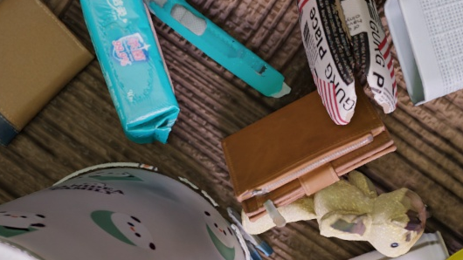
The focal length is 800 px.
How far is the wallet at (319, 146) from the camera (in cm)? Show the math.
Edges: (232, 183), (377, 110)
Physical size ≈ 13.2 cm
Size in the image = √((377 − 232)² + (183 − 110)²) = 162 px
Depth = focal length × physical size / size in the image = 800 × 13.2 / 162 = 65.2 cm
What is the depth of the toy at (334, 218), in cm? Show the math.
Edges: (242, 214), (417, 243)
Physical size ≈ 14.6 cm
Size in the image = √((417 − 242)² + (243 − 214)²) = 177 px
Depth = focal length × physical size / size in the image = 800 × 14.6 / 177 = 66.0 cm
